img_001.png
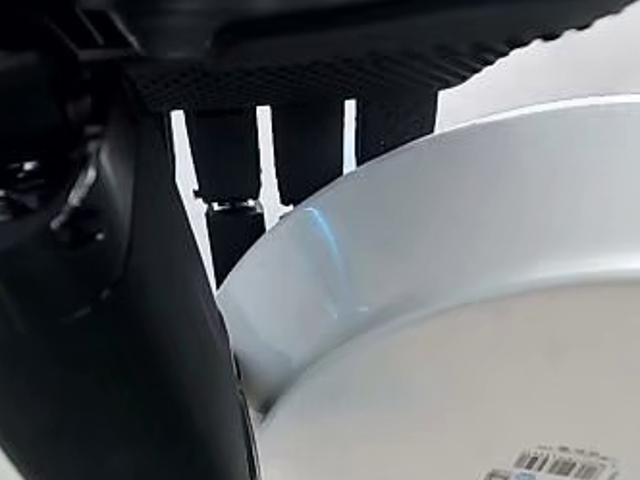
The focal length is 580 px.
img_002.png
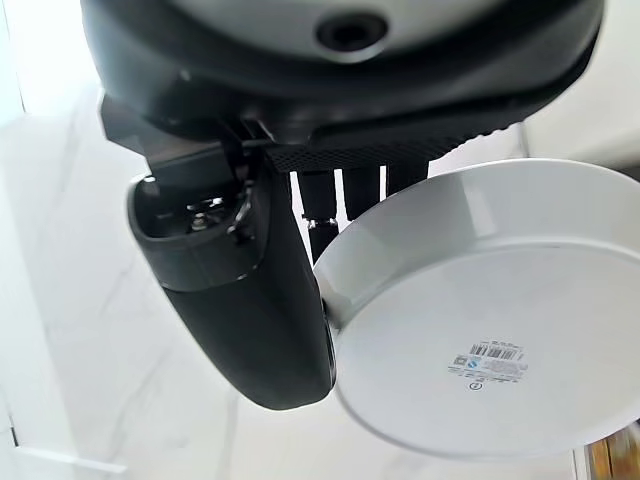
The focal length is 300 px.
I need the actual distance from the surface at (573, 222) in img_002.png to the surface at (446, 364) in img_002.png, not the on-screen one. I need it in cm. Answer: ~7.2 cm
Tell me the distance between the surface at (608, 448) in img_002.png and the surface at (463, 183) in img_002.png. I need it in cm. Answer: ~67.6 cm
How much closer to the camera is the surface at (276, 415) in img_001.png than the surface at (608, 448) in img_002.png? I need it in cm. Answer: 38.0 cm
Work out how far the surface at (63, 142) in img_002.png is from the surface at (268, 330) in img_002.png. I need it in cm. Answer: ~116.0 cm
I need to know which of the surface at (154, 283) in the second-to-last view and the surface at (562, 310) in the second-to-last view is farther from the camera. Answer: The surface at (562, 310) in the second-to-last view
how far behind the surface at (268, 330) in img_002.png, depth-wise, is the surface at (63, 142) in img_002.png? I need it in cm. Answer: ~81.8 cm
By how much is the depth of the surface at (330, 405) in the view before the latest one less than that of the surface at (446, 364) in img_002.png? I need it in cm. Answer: 2.4 cm
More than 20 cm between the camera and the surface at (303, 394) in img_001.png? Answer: No
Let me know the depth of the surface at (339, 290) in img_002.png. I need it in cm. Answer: ~11.5 cm
